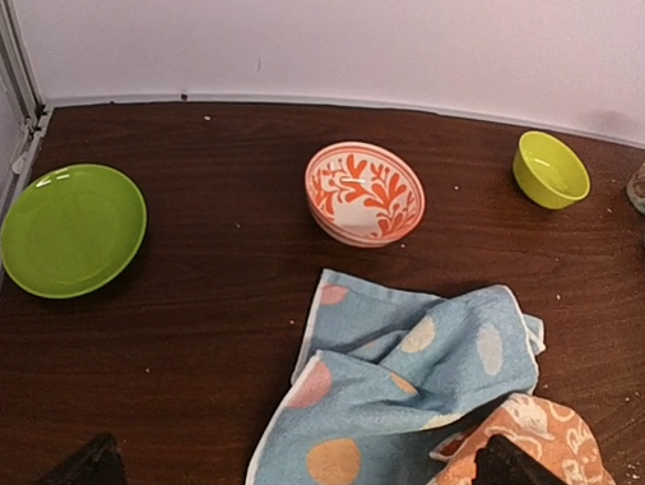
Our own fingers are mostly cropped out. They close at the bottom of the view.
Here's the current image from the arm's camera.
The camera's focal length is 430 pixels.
How far is the green plate at [74, 229] from my fingertips? Tell me briefly.
Around 0.368 m, I'd say.
Suppose you drive the end effector forward by 0.47 m. Would you still come up short of the light blue dotted towel at [397, 366]?
no
How much do the fingers need to go left or right to get in line with the light blue dotted towel at [397, 366]? Reply in plain English.
Roughly 0.079 m right for the light blue dotted towel at [397, 366].
